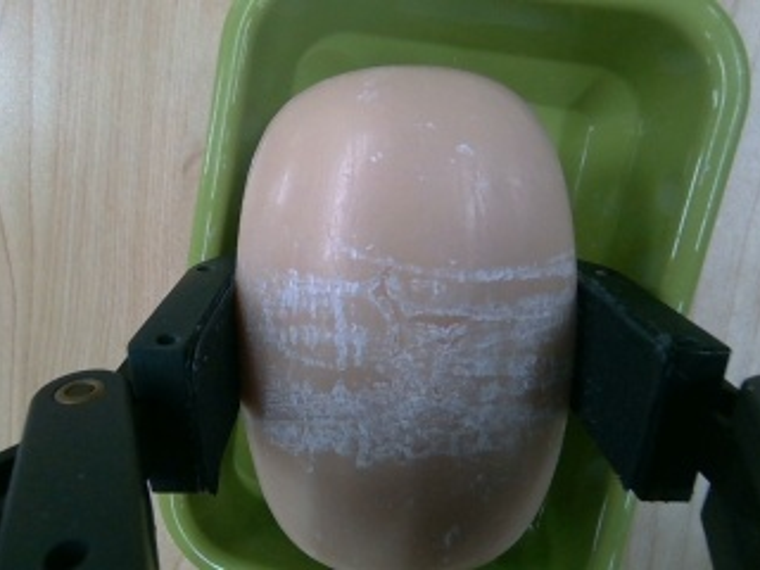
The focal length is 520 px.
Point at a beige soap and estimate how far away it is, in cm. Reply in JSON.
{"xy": [404, 279], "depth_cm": 6.5}
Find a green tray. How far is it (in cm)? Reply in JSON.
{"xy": [628, 67], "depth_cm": 9.5}
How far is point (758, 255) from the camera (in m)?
0.115
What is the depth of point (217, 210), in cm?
9.6
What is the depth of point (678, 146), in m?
0.089
